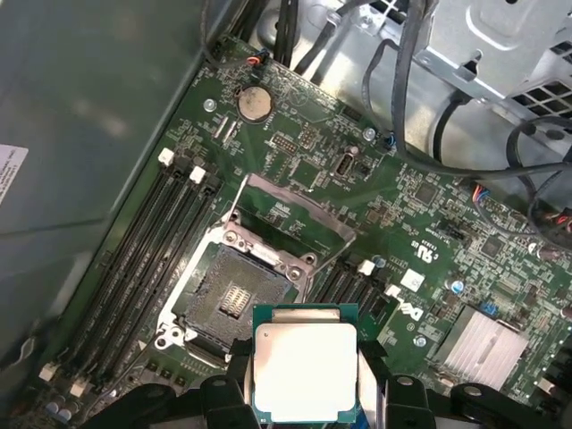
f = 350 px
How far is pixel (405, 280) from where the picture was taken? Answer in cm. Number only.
23.6
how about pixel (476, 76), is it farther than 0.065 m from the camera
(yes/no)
yes
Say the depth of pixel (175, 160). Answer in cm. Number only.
21.4
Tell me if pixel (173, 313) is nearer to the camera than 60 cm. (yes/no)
yes
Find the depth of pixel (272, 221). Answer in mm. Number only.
228
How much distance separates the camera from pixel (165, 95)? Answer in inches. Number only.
7.9
